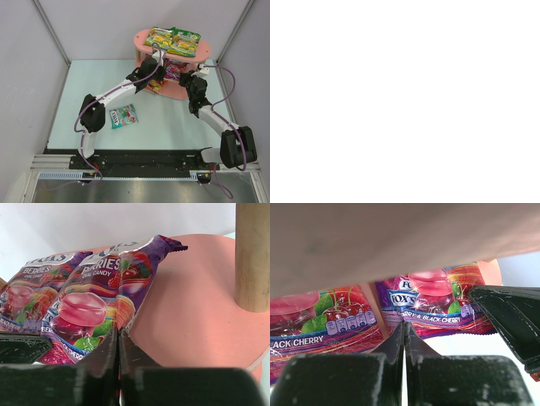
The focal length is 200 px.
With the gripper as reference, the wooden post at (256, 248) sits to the right.
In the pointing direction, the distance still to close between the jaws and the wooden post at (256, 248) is 1.1 centimetres.
